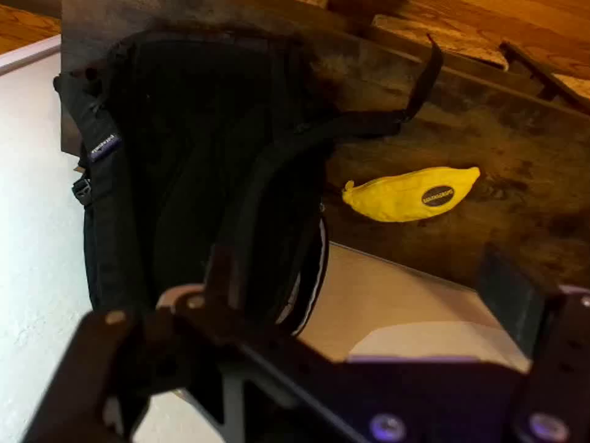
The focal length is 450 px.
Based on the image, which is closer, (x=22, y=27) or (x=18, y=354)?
(x=18, y=354)

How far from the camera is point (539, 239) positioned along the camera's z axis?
0.794 meters

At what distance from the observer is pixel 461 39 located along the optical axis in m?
1.244

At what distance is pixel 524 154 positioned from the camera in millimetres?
717

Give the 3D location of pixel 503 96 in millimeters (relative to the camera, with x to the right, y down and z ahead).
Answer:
(305, -182, 674)

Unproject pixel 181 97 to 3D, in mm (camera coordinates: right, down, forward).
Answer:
(-168, -183, 659)

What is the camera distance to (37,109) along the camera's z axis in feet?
3.231

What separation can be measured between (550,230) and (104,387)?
840 millimetres

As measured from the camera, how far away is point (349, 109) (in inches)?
28.45

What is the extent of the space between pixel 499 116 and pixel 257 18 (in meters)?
0.391

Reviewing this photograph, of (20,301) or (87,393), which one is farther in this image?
(20,301)

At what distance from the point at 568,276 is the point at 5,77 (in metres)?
1.287

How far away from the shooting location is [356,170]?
2.550 feet

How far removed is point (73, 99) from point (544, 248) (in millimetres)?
804

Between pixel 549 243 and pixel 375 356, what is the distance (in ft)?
1.213

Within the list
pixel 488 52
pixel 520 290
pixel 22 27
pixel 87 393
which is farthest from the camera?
pixel 22 27

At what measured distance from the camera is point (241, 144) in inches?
26.72

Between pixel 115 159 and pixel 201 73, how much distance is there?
6.90 inches

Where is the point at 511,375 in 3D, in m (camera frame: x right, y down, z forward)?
(0.045, 0.032, 0.096)

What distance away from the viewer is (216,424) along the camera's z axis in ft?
0.344

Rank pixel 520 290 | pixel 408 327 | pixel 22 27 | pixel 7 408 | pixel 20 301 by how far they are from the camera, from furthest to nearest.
1. pixel 22 27
2. pixel 408 327
3. pixel 20 301
4. pixel 7 408
5. pixel 520 290

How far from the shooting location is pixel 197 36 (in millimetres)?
650

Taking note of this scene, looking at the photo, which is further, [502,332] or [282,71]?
[502,332]
